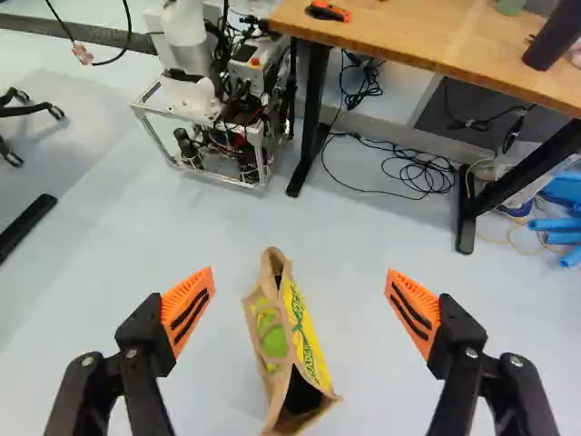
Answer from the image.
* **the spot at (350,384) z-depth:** 77.3 cm
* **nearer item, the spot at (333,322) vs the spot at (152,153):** The spot at (333,322)
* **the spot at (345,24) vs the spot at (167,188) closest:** The spot at (345,24)
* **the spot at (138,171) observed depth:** 114.5 cm
